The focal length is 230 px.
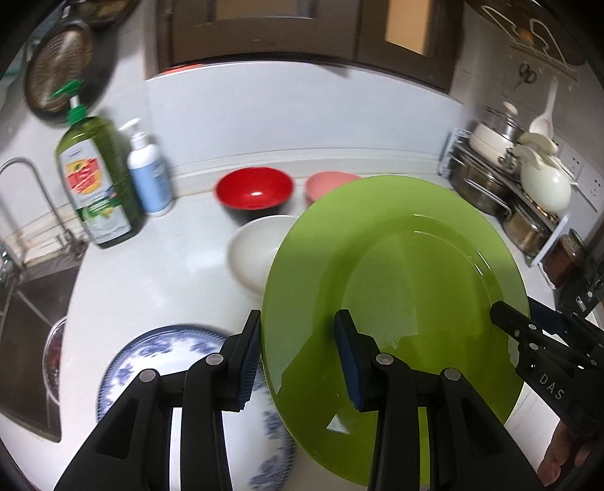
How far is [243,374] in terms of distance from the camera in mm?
75

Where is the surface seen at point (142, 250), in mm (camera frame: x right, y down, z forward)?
(-245, -11, 303)

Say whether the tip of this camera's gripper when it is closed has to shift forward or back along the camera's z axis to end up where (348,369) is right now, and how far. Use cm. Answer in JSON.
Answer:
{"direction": "back", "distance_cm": 4.7}

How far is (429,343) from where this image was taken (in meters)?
0.130

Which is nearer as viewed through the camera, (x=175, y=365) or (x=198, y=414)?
(x=198, y=414)

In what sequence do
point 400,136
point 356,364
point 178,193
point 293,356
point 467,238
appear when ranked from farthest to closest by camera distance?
1. point 400,136
2. point 178,193
3. point 467,238
4. point 293,356
5. point 356,364

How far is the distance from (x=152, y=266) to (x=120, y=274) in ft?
0.193

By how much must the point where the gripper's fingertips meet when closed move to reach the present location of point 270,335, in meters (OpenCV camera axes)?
(-0.013, 0.002, -0.026)

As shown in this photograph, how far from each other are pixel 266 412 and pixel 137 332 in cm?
17.6

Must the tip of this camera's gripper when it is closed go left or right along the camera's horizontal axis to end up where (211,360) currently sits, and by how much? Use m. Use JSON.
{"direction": "left", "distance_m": 0.032}

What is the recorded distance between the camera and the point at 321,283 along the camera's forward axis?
0.416 ft

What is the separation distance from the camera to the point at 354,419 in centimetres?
9.4

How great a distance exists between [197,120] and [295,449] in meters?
0.465

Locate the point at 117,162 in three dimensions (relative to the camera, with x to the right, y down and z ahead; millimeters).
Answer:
(-264, -137, 240)

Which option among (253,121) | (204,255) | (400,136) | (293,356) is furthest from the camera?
(400,136)

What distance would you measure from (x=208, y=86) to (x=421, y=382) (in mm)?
428

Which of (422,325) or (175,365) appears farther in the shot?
(175,365)

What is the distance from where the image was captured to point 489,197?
1.384ft

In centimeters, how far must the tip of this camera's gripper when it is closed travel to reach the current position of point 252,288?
14.9

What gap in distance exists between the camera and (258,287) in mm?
276

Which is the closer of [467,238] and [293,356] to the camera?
[293,356]

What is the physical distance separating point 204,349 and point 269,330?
0.142 metres

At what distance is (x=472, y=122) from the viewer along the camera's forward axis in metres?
0.453

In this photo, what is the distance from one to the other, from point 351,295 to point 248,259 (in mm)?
170

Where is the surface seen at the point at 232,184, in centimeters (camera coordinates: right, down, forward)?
(-10.5, -11.4, 34.0)

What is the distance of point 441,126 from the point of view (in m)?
0.454

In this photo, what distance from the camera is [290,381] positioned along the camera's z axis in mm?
97
